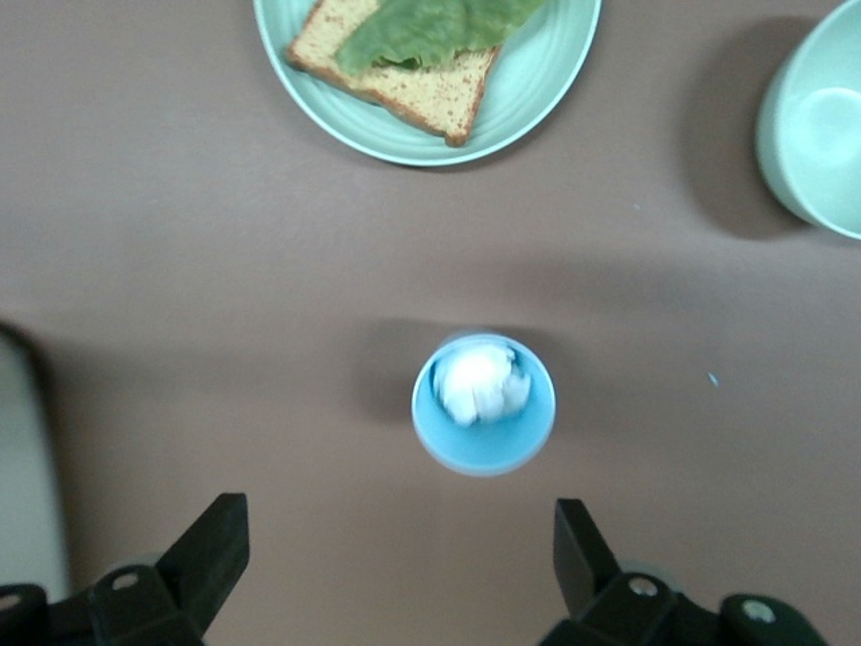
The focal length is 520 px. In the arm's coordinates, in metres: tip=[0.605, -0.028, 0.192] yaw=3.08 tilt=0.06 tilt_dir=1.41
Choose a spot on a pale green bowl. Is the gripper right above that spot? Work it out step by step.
Pale green bowl: pixel (809, 128)
Where the gripper would land: (420, 389)
Gap right in the picture ≈ 0.245 m
Gap up in the picture ≈ 0.157 m
Picture right, in the arm's axes = (cos(yaw), sin(yaw)) = (cos(3.08), sin(3.08)) = (-0.998, 0.062)
Picture up, in the arm's axes = (-sin(yaw), cos(yaw)) = (-0.062, -0.998)
Move = gap right × picture right + gap up × picture up = 0.245 × (-0.998, 0.062) + 0.157 × (-0.062, -0.998) = (-0.254, -0.141) m
New position = tip + move = (0.605, -0.028) + (-0.254, -0.141) = (0.351, -0.169) m
Distance to move = √((-0.254)² + (-0.141)²) = 0.291 m
Lined up (within 0.02 m)? 0.291 ≥ 0.02, so no
